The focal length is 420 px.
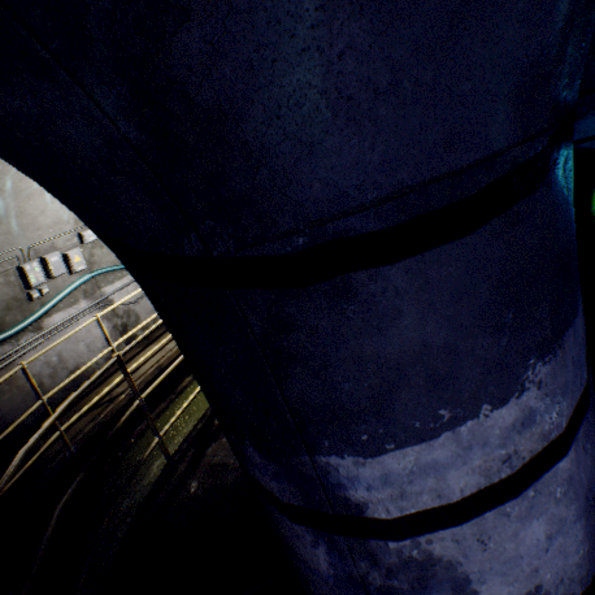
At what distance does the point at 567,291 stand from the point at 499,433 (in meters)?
0.68

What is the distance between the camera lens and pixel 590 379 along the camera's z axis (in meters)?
2.39

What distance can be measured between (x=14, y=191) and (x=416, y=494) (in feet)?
21.1

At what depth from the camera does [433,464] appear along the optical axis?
172 cm

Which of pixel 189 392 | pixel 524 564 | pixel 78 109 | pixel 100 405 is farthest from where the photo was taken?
pixel 189 392

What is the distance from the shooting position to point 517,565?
199cm

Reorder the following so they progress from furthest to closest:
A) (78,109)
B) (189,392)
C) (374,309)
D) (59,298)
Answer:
(189,392) → (59,298) → (374,309) → (78,109)

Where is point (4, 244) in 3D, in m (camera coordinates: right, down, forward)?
(-4.35, -0.79, 5.90)

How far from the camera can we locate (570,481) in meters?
2.03

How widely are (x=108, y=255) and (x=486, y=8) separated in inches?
309

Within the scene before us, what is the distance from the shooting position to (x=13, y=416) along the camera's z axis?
595cm

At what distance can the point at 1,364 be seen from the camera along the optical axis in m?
5.76

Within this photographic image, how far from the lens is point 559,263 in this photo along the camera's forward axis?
5.82 feet

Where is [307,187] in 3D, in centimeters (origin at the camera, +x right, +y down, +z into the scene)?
(3, -32, 120)

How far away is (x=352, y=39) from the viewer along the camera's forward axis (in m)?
0.97

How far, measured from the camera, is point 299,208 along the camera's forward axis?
1232mm

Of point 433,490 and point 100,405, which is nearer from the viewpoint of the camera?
point 433,490

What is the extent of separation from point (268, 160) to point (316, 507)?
1545 millimetres

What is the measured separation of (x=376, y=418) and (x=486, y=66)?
1.22m

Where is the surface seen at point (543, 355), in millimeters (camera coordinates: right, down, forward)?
(1000, 230, 1772)

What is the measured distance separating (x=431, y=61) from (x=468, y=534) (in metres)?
1.83

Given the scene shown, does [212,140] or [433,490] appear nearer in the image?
[212,140]

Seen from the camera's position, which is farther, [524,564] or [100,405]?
[100,405]
